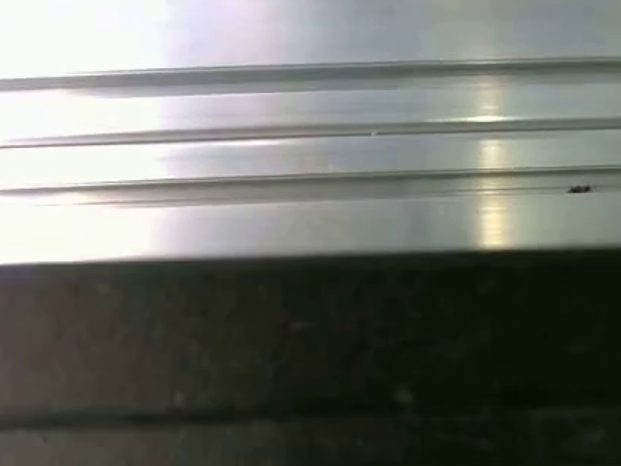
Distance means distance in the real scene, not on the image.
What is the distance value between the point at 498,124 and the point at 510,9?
4.2 cm

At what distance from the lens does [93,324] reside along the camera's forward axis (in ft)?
0.574

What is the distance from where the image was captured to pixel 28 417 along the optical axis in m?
0.170

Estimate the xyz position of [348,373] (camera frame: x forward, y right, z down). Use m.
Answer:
(0.175, 0.012, 0.043)

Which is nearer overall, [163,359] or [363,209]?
[163,359]

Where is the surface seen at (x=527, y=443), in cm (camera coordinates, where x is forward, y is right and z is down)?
(17.4, 6.7, 6.5)

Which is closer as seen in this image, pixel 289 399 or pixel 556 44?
pixel 289 399

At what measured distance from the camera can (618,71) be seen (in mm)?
221

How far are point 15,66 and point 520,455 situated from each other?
21.9cm

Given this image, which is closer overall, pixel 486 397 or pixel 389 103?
pixel 486 397

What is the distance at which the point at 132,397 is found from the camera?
0.562 feet

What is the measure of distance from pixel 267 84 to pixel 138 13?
5.4 cm

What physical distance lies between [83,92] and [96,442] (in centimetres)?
12.4

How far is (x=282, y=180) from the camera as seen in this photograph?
20.6 centimetres

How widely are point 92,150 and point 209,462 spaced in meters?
0.118

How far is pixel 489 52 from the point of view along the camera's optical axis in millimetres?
218

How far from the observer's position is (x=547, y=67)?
0.220 meters

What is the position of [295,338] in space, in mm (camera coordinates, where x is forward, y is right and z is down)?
(176, -5, 33)

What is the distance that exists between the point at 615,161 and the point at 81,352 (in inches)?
7.88

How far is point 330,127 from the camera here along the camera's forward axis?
216 mm

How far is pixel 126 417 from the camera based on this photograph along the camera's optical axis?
17.0cm
